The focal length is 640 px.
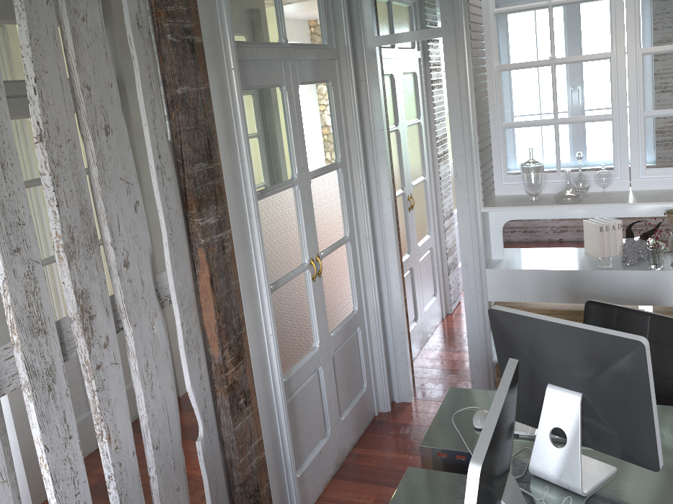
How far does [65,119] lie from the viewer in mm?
1752

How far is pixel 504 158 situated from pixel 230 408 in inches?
84.9

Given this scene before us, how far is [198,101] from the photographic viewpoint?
2.21 metres

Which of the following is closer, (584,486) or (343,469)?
(584,486)

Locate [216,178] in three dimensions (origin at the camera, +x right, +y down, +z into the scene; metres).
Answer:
(-0.44, -0.27, 2.32)

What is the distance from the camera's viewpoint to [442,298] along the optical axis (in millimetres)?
5182

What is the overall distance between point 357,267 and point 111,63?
2.00 m

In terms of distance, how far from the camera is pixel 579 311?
3411mm

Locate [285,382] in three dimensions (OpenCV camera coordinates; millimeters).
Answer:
(-226, 578, 2879)

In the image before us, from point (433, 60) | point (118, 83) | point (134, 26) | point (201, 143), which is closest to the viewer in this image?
point (134, 26)

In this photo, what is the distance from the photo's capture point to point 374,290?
3704mm

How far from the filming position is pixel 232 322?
7.94ft

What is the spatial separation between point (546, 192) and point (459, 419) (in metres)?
1.78

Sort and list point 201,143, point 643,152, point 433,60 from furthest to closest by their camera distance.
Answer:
point 433,60 > point 643,152 > point 201,143

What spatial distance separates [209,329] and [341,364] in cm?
125

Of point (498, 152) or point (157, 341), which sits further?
point (498, 152)

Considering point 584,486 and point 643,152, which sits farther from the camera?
point 643,152

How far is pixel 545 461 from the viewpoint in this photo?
1884mm

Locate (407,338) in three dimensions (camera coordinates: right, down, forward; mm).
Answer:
(432, 521, 3899)

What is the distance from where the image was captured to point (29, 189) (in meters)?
4.42

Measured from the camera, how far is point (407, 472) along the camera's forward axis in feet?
6.68

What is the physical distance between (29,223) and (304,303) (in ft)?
5.19

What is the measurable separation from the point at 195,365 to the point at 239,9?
4.65ft
